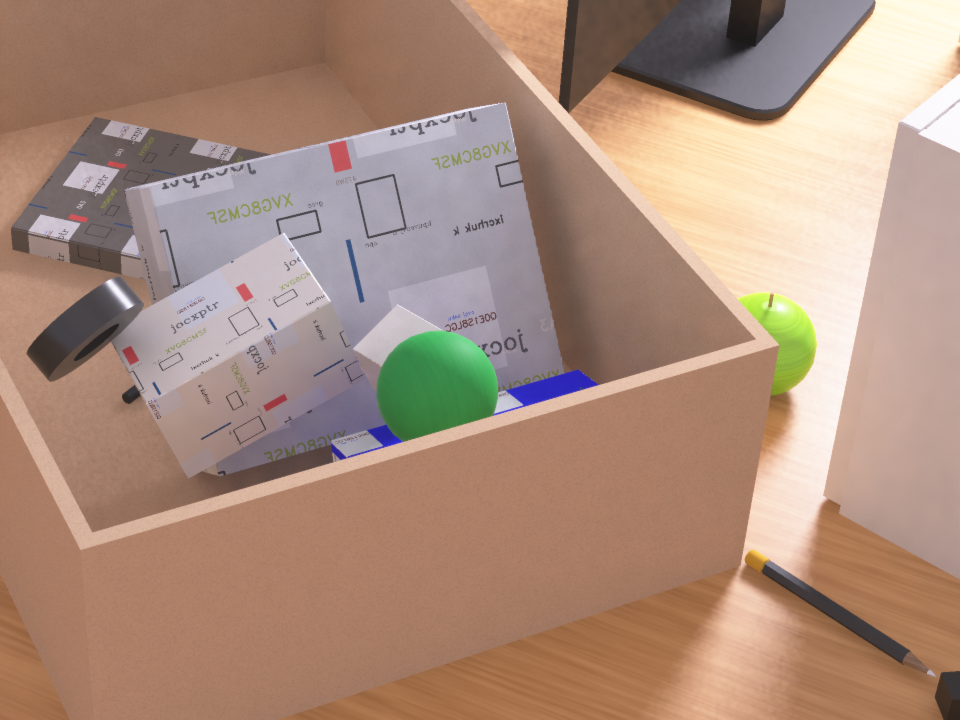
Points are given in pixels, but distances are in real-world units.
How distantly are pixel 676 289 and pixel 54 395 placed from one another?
40.3cm

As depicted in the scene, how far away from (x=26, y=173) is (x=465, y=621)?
1.784 feet

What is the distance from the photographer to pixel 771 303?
4.847 feet

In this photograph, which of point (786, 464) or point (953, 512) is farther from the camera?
point (786, 464)

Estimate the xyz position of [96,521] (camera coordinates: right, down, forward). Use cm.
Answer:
(-22.7, 9.6, 138.3)

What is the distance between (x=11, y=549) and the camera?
1.298m

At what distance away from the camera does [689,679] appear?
51.80 inches

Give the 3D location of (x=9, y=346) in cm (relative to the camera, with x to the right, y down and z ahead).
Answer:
(-30.2, -0.9, 150.2)

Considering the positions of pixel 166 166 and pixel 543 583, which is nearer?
pixel 543 583

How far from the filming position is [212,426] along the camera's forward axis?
4.310 ft

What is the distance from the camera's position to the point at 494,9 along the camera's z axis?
1858mm

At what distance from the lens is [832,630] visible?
53.20 inches

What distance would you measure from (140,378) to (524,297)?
267 millimetres

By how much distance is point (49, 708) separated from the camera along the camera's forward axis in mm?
1274

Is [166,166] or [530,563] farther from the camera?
[166,166]

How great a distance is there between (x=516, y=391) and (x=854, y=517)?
0.755 feet

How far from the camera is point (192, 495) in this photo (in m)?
1.405

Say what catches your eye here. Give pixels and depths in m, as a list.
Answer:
- ball (435, 385): 1.248 m
